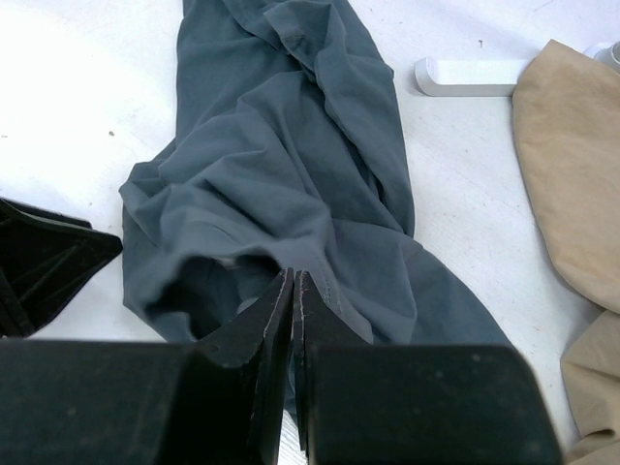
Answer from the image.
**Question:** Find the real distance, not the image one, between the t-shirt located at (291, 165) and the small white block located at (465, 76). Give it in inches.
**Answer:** About 8.2 in

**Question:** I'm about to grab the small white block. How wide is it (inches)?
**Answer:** About 1.4 in

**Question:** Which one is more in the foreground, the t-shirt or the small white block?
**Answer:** The t-shirt

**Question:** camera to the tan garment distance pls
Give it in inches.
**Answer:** About 14.1 in

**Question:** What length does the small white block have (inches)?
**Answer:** About 4.0 in

